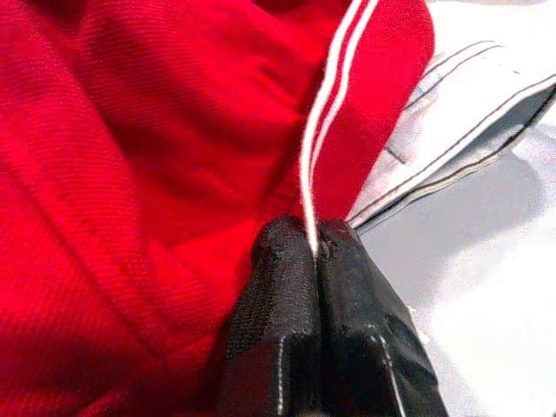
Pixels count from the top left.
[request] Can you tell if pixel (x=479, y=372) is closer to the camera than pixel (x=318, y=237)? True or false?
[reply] False
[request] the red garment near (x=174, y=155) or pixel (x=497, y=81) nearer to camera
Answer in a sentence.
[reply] In the comparison between the red garment near (x=174, y=155) and pixel (x=497, y=81), the closer to the camera is the red garment near (x=174, y=155).
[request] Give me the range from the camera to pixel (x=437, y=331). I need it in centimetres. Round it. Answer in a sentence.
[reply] The estimated depth of pixel (x=437, y=331) from the camera is 12 cm.
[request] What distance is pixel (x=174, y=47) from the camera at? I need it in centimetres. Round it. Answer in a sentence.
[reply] Pixel (x=174, y=47) lies at roughly 9 cm from the camera.
